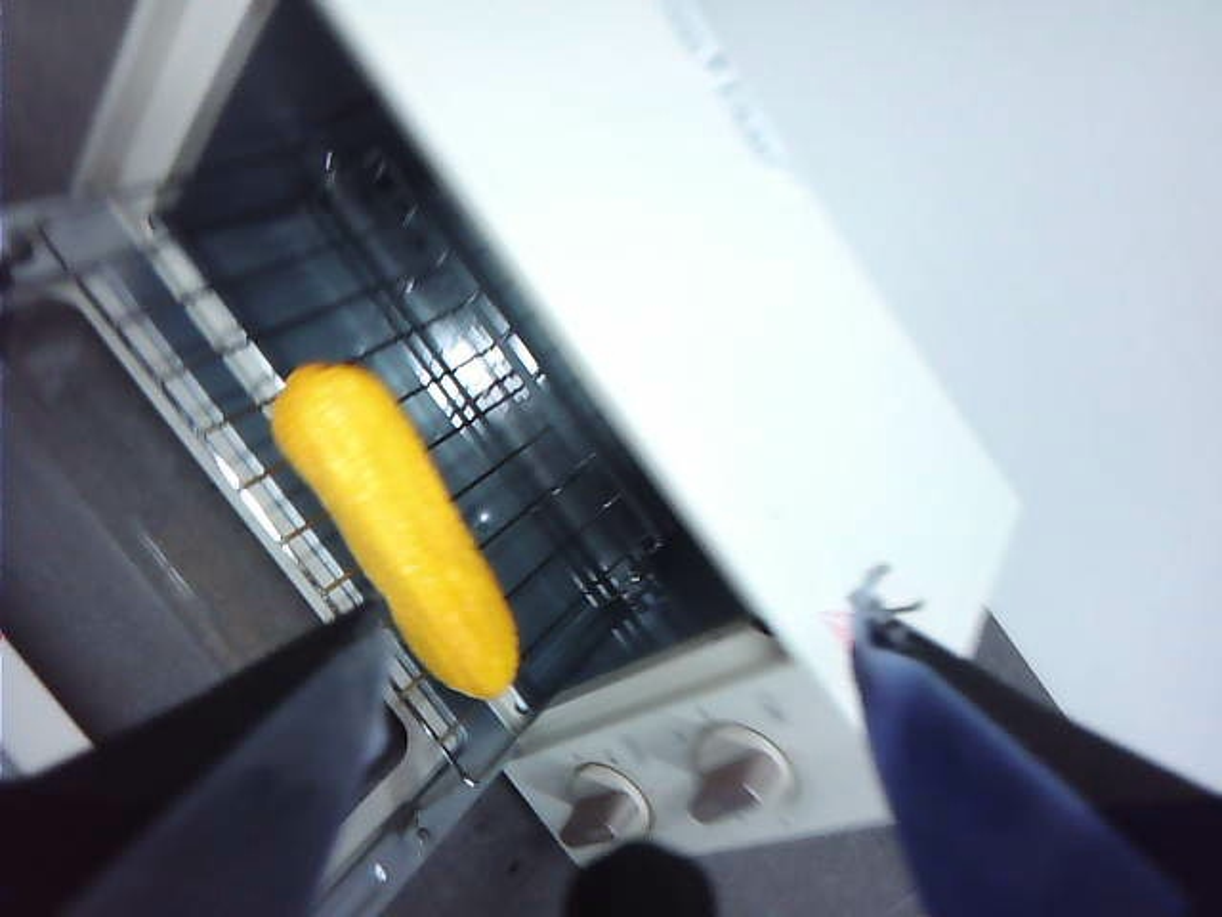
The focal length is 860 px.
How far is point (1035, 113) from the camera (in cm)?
58.7
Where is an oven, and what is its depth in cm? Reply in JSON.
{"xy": [764, 304], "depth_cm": 33.3}
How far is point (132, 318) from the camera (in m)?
0.357
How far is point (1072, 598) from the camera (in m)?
0.749
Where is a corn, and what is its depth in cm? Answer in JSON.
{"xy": [394, 528], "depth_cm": 29.9}
